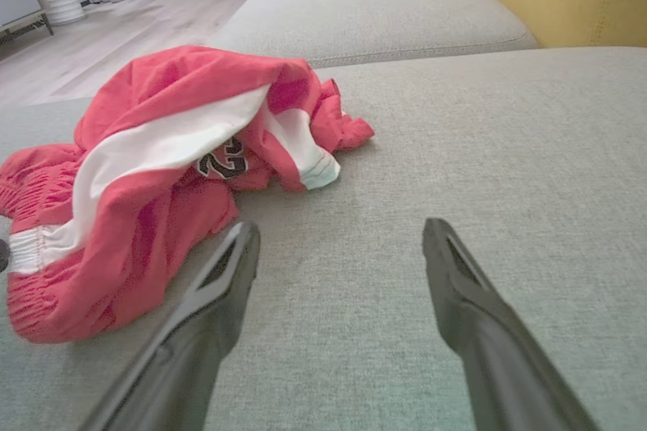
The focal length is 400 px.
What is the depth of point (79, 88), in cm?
171.0
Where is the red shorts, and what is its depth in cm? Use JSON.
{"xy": [138, 233], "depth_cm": 17.9}
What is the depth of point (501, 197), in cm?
22.6
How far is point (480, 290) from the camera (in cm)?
7.9
